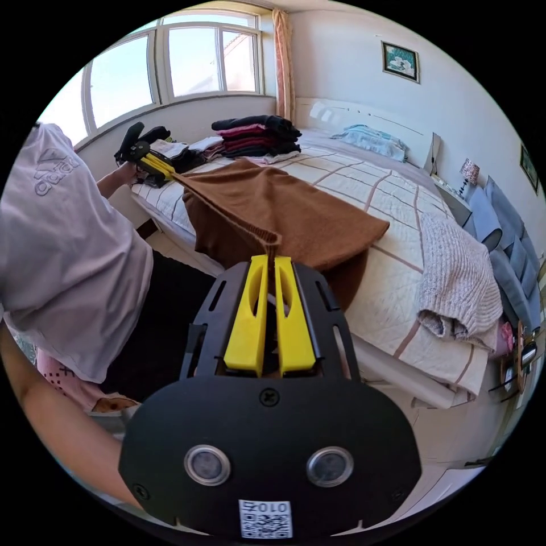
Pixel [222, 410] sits four centimetres from the camera.
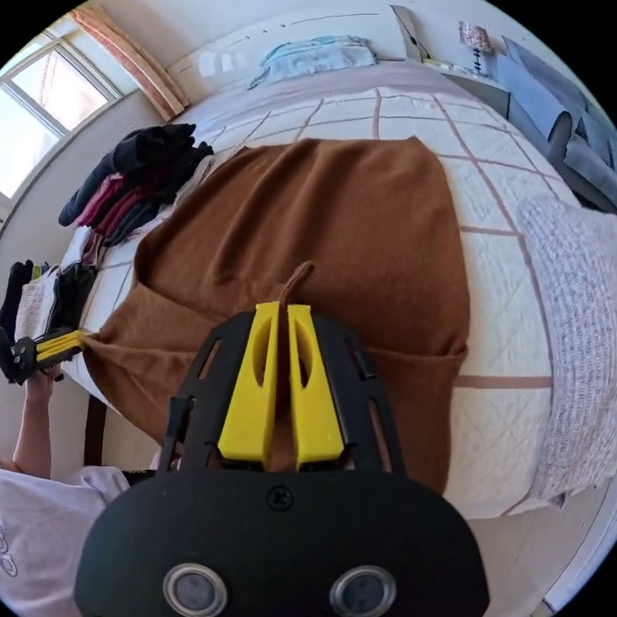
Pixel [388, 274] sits twenty centimetres from the camera.
